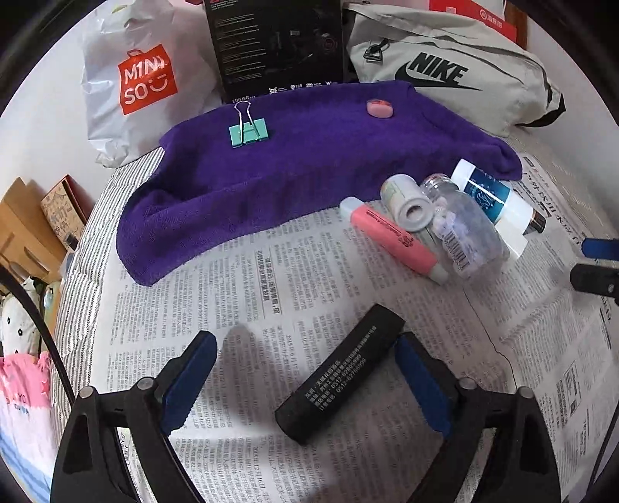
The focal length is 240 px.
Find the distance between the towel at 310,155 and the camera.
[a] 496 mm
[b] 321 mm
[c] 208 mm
[c]
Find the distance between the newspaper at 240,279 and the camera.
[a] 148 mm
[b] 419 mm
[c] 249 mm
[a]
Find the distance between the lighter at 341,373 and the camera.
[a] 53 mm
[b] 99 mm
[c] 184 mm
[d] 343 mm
[b]
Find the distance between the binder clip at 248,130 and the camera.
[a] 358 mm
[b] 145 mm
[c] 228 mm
[c]
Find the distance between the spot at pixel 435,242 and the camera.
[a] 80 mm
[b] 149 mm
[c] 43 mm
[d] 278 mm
[b]
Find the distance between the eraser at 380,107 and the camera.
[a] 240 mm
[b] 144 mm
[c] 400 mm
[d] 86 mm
[a]
